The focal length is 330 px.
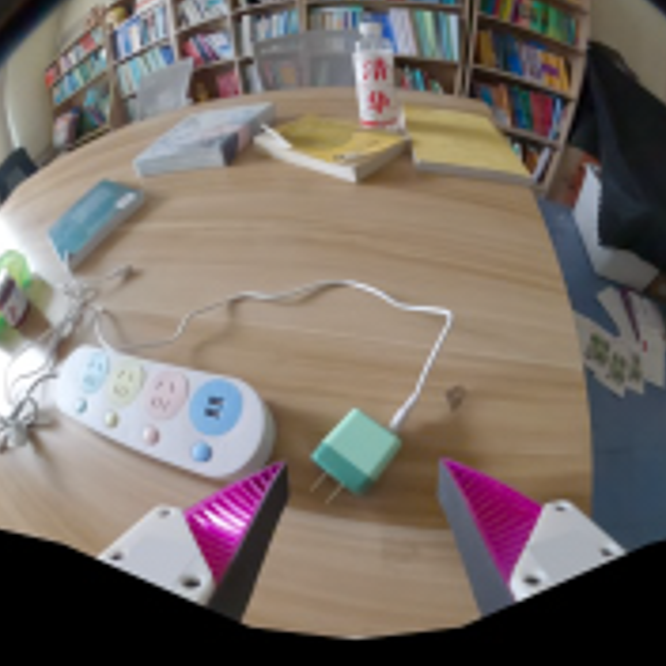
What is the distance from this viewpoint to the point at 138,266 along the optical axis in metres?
0.350

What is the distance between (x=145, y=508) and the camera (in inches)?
7.81

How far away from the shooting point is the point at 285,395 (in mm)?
247

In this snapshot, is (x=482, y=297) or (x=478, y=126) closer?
(x=482, y=297)

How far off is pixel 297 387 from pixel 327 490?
81mm

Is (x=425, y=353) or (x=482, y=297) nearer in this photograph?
(x=425, y=353)

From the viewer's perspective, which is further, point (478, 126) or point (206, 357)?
point (478, 126)

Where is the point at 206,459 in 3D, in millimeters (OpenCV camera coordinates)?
(-83, 81, 192)

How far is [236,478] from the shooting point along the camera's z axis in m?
0.196

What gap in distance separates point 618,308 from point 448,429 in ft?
5.064

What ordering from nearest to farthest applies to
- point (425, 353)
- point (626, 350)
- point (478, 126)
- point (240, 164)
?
point (425, 353) < point (240, 164) < point (478, 126) < point (626, 350)

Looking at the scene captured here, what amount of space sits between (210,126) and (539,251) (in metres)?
0.569

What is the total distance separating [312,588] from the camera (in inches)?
6.56

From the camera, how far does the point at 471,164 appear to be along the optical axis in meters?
0.393

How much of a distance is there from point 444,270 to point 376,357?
119 millimetres

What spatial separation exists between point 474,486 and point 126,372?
10.09 inches

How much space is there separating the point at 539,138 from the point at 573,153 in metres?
0.229

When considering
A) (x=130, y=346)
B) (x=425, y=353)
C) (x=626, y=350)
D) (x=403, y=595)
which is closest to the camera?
(x=403, y=595)

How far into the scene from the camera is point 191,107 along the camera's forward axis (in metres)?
0.754

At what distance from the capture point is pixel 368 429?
0.199 m

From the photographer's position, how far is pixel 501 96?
3.987 feet

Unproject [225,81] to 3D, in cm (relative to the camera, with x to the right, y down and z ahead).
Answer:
(-66.3, -146.8, 142.1)

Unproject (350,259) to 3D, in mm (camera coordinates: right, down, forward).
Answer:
(16, -73, 321)
